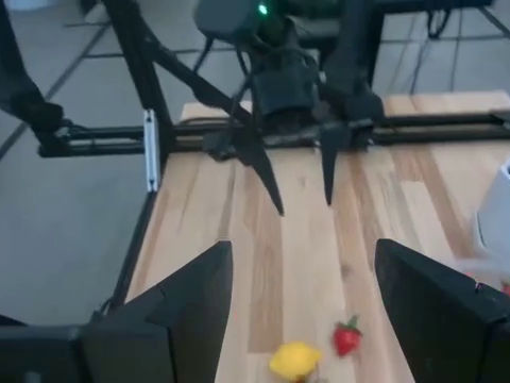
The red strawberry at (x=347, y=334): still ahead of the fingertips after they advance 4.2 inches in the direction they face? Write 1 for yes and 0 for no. 1
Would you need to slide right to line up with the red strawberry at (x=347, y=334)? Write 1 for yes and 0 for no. 1
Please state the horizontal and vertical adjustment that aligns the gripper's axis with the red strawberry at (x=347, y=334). 3.3 inches right, then 10.2 inches down
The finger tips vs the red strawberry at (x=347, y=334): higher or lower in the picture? higher
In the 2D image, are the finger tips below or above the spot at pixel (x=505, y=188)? below
